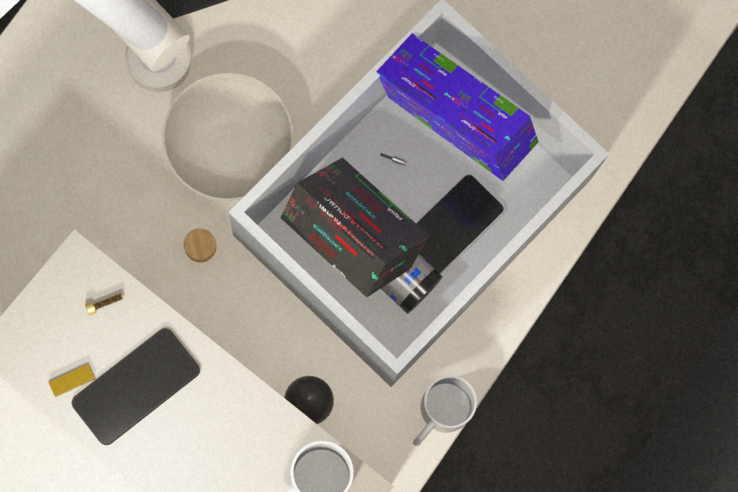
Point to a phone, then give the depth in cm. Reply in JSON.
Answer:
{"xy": [135, 387], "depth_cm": 227.3}

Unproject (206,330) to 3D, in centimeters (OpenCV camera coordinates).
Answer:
(-22.1, 11.4, 259.9)

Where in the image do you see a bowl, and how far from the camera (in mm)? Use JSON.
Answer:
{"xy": [226, 134], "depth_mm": 2643}

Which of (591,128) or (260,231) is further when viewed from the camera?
(591,128)

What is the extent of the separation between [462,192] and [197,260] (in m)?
0.38

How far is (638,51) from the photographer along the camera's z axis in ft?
8.82

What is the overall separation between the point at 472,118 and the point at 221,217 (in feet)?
1.33

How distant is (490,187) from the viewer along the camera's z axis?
2644 millimetres

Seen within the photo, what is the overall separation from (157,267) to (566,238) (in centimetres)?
56.3

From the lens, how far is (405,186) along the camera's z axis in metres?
2.64

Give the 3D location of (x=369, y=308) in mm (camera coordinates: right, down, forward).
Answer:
(1, 86, 2609)

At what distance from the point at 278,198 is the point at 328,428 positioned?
319 mm

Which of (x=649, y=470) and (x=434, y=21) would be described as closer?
(x=434, y=21)

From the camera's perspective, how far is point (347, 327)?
2.44 metres

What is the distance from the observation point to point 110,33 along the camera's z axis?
104.97 inches

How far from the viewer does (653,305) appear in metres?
3.58

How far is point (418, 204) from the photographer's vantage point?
103.81 inches

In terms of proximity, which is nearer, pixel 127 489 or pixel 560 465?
pixel 127 489

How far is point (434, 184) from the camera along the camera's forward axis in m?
2.64
